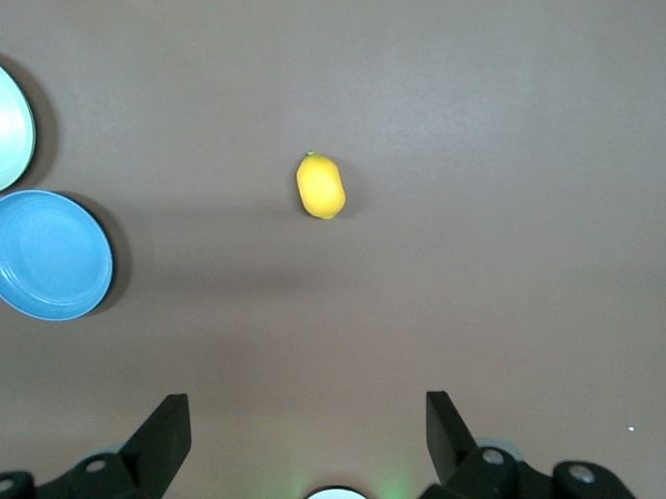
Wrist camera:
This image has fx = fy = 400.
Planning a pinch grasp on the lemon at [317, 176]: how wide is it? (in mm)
56 millimetres wide.
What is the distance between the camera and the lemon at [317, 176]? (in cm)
The depth is 50.8 centimetres.
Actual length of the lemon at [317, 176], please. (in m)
Estimated 0.090 metres.
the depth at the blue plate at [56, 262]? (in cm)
59.7 centimetres.
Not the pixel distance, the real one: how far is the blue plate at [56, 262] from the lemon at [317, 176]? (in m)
Roughly 0.420 metres in a straight line.
